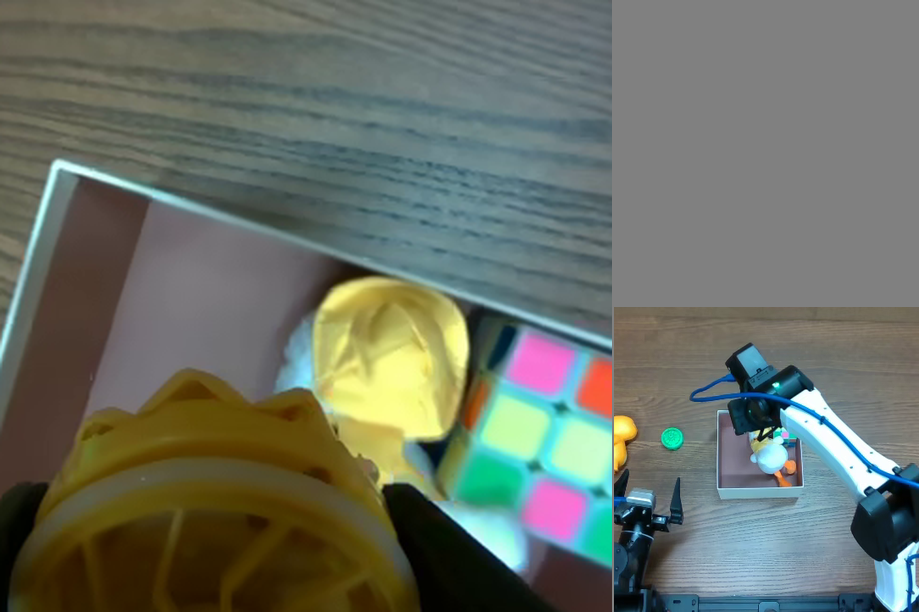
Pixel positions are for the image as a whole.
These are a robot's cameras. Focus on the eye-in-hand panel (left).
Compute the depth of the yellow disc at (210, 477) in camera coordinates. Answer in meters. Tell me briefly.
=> The distance from the camera to the yellow disc at (210, 477) is 0.068 meters.
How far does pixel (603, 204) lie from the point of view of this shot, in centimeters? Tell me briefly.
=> Looking through the camera, pixel (603, 204) is about 23.8 centimeters away.
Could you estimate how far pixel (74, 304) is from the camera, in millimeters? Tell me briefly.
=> The range from the camera to pixel (74, 304) is 195 millimeters.
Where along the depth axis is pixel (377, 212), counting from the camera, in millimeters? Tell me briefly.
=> The depth of pixel (377, 212) is 239 millimeters.
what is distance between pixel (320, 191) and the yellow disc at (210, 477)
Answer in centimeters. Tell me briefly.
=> The distance of pixel (320, 191) from the yellow disc at (210, 477) is about 18.2 centimeters.
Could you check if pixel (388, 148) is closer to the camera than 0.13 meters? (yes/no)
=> no
